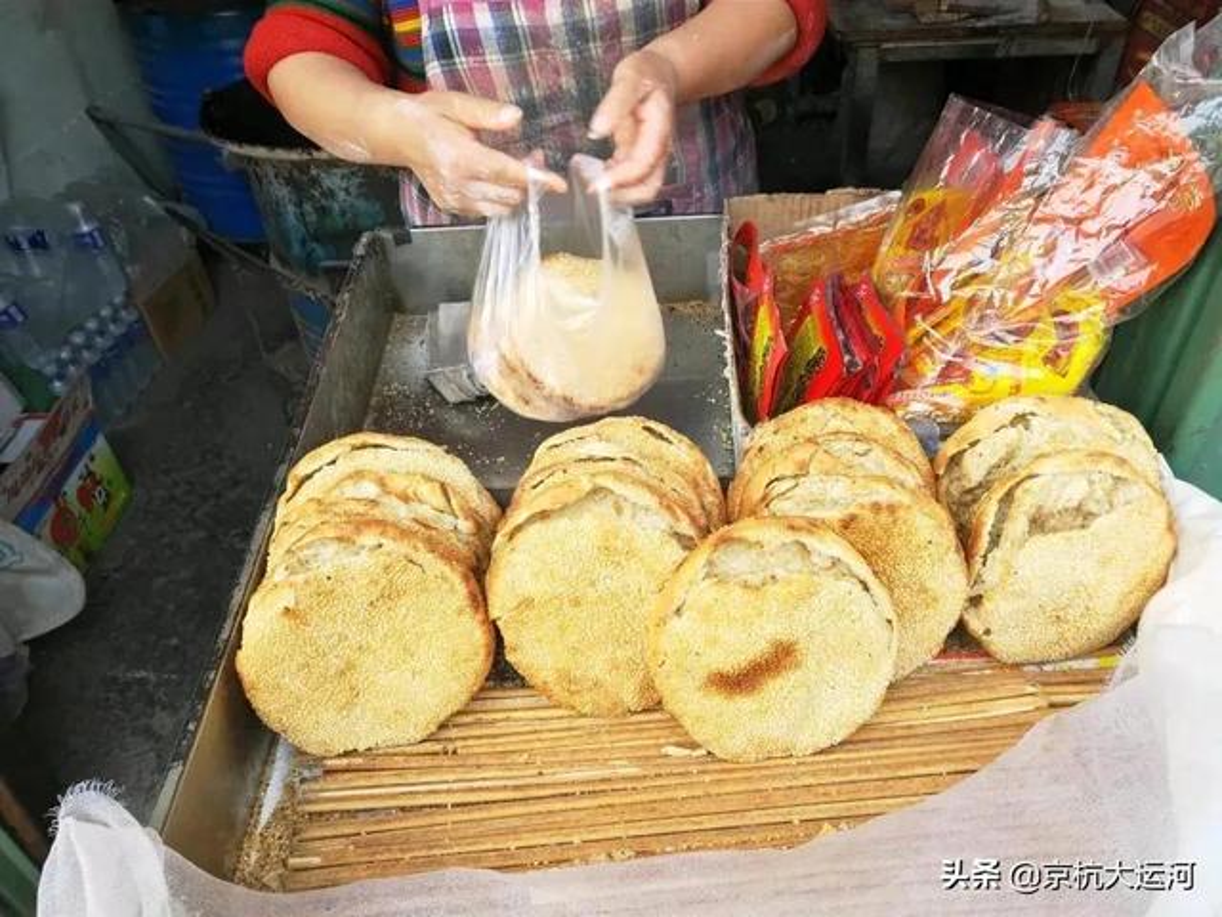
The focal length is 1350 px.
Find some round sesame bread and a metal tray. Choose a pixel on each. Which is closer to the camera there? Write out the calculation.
Round sesame bread: pixel (363, 639), depth ≈ 86.9 cm
Metal tray: pixel (480, 434), depth ≈ 113.9 cm
Compare the depths: 86.9 < 113.9
Closer: round sesame bread
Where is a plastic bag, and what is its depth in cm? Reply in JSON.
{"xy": [566, 306], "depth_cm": 106.5}
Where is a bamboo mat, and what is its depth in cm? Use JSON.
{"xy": [638, 778], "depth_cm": 85.9}
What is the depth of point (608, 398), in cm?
109.0
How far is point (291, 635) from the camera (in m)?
0.861
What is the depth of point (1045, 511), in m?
0.895
